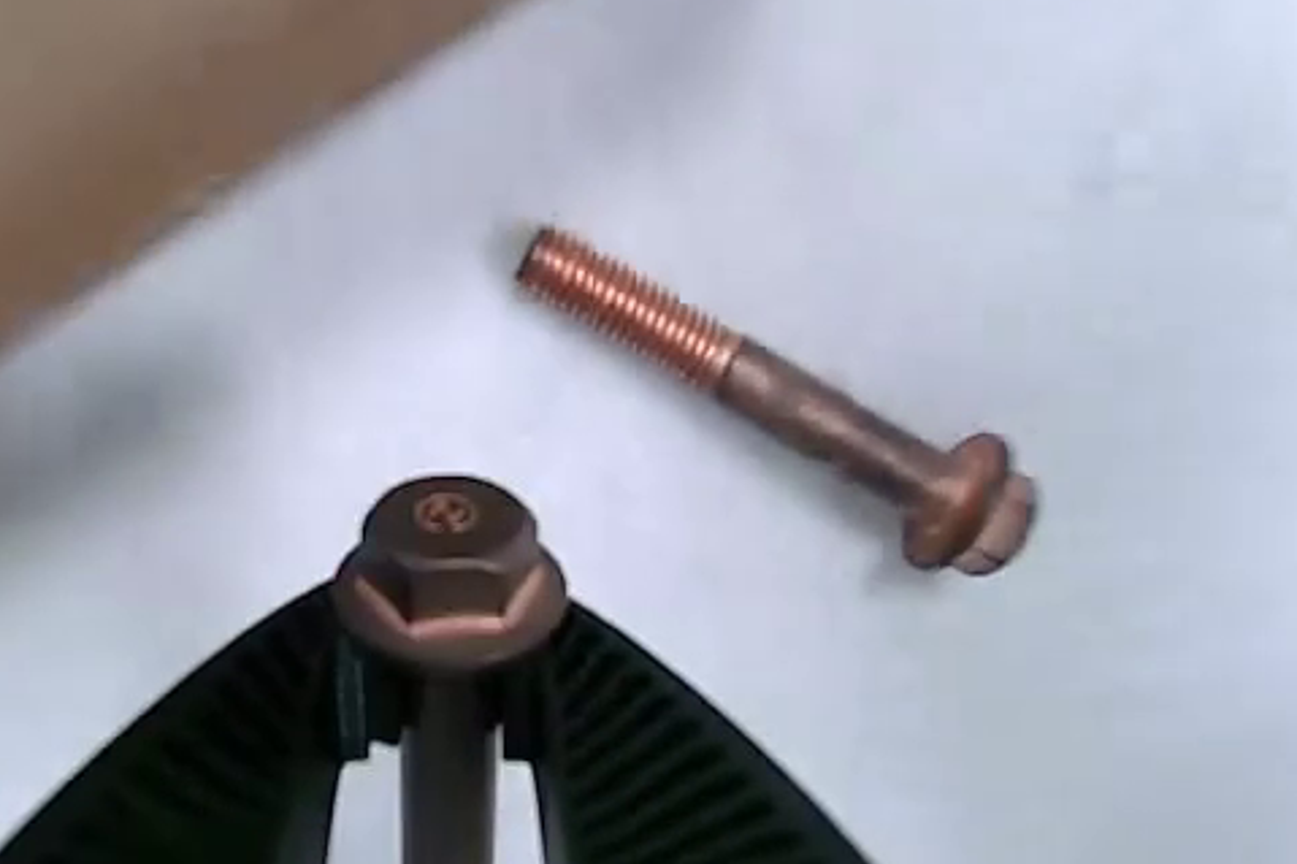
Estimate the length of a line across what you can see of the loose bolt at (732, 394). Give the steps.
True size ≈ 6.8 cm
Edge pixels: (534, 300), (1028, 536)
Size in pixels = √((1028 − 534)² + (536 − 300)²) = 547 px
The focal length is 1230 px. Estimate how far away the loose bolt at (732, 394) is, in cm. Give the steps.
Distance from the camera = focal length × true size ÷ size in pixels = 1230 × 6.8 ÷ 547 = 15.3 cm
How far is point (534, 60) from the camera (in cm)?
14.5
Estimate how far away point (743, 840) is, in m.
0.093
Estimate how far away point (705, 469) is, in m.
0.166
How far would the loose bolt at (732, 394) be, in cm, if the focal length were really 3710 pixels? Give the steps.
Distance from the camera = focal length × true size ÷ size in pixels = 3710 × 6.8 ÷ 547 = 46.1 cm
